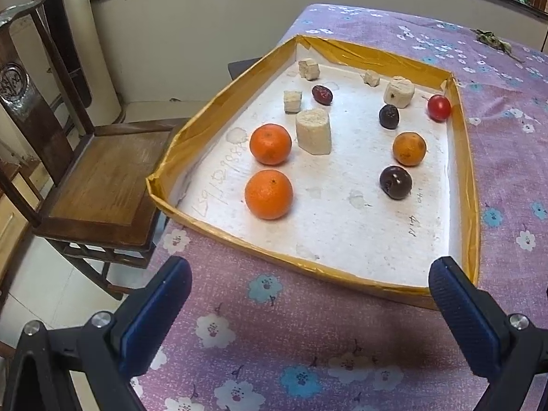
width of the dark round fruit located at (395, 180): 2.8cm
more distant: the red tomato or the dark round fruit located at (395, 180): the red tomato
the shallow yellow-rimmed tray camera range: 20.4cm
